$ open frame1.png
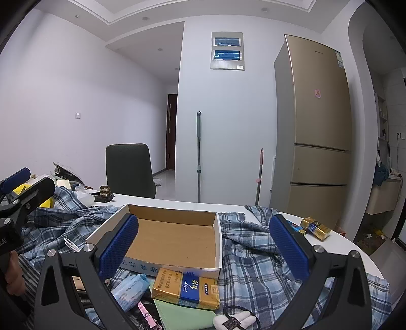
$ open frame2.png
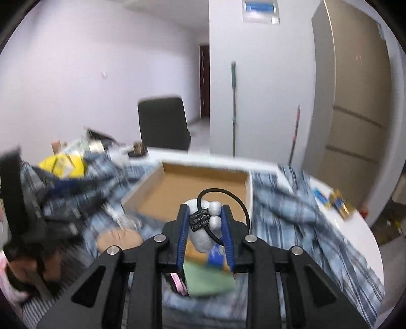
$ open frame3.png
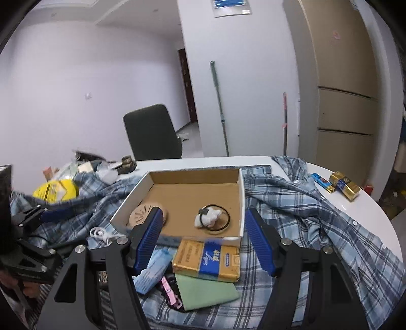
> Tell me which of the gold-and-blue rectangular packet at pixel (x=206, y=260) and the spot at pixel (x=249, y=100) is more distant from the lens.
The spot at pixel (x=249, y=100).
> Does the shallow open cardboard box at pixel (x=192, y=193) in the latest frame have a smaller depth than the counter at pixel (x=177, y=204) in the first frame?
Yes.
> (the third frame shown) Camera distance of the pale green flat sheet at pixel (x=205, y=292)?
147 millimeters.
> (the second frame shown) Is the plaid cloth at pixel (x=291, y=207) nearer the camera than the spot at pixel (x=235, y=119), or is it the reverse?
The plaid cloth at pixel (x=291, y=207).
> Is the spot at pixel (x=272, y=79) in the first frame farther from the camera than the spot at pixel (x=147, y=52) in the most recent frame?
No.
